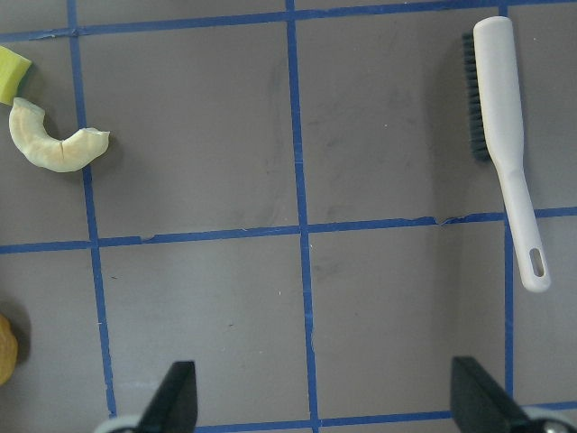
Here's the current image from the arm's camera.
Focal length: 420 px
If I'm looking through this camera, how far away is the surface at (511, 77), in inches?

Approx. 16.4 inches

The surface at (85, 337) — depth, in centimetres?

Approx. 49.3 centimetres

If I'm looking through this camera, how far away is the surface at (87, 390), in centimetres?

Approx. 50.0 centimetres

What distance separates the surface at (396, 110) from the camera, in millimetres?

Approx. 466 millimetres

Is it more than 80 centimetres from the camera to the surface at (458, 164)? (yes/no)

No

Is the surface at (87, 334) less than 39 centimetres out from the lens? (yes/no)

No

